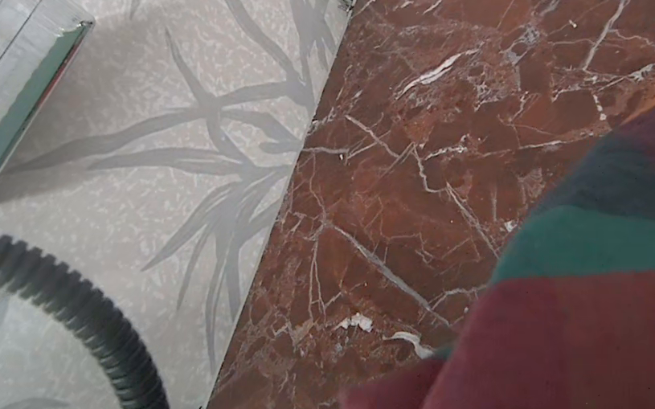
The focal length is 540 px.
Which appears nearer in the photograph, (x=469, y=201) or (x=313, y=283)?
(x=469, y=201)

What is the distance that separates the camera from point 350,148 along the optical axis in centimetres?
70.7

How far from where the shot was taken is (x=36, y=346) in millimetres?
692

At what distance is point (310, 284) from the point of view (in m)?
0.67

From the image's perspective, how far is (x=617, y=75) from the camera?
17.69 inches

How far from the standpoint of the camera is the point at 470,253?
0.51 meters

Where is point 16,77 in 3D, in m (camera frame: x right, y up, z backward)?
(-0.355, 0.141, -0.642)

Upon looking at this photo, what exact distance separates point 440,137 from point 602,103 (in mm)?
179

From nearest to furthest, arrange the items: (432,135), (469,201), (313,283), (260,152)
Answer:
(469,201) → (432,135) → (313,283) → (260,152)

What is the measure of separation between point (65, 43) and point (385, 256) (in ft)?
1.33

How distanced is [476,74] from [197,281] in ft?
1.54

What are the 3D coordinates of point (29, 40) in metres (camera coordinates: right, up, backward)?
(-0.346, 0.183, -0.644)

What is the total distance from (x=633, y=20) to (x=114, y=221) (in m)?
0.64

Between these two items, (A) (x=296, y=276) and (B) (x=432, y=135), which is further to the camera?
(A) (x=296, y=276)

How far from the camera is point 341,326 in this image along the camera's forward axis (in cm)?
59.9

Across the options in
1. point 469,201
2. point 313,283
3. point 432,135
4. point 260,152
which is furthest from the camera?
point 260,152

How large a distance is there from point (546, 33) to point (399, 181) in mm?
217

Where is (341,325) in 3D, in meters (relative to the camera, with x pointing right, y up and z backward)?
(0.017, -0.115, -0.601)

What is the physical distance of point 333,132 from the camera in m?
0.75

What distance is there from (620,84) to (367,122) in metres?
0.33

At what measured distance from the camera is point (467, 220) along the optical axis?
1.707ft

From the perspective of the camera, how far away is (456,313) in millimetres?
496

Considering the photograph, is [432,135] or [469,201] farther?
[432,135]
